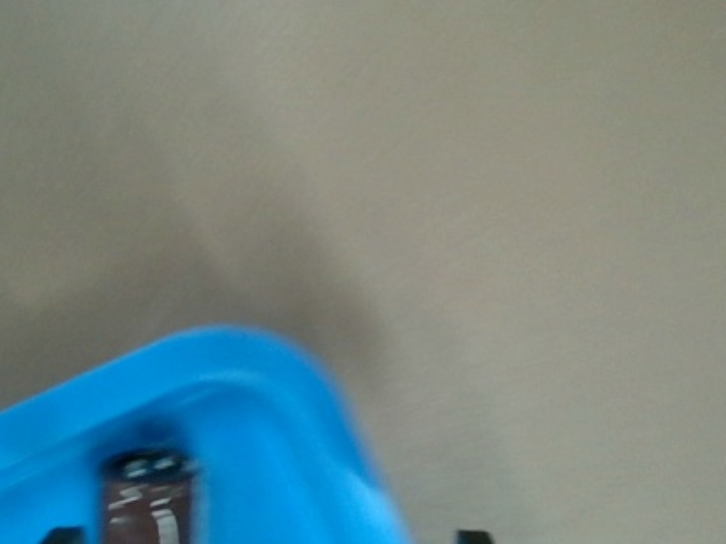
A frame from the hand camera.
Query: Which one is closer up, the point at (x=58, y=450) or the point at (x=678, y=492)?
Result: The point at (x=58, y=450)
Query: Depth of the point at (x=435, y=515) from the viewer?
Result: Approx. 218 mm
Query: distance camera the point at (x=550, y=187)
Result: Approx. 215 mm
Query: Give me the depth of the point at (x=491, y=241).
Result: Approx. 214 mm
